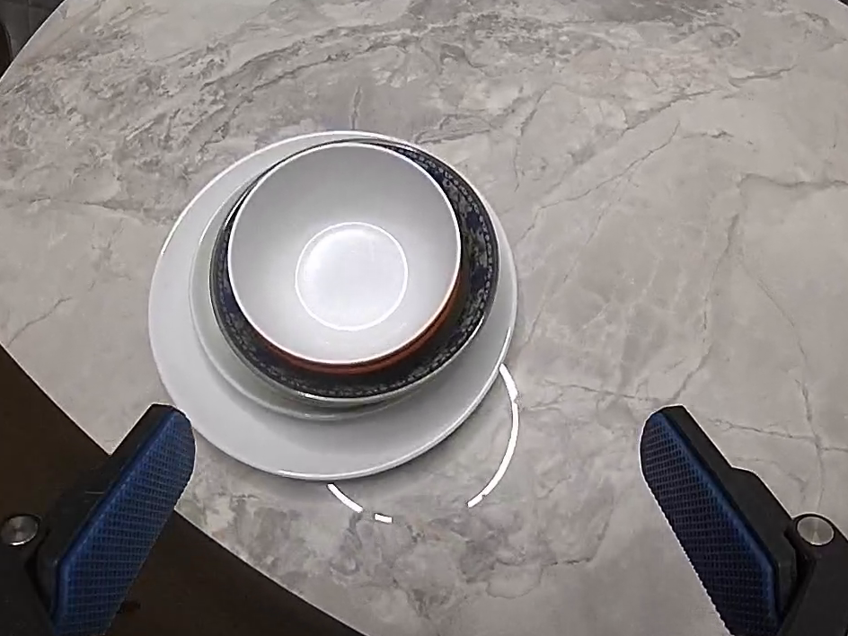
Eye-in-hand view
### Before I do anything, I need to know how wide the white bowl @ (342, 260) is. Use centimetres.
Approx. 11.2 centimetres.

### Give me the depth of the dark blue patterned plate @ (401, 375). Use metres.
Approx. 0.251 metres.

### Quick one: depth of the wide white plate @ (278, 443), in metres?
Approx. 0.283 metres.

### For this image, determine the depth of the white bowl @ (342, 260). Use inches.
Approx. 11.4 inches.

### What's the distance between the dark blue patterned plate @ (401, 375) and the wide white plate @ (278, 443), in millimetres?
Approx. 89 millimetres.

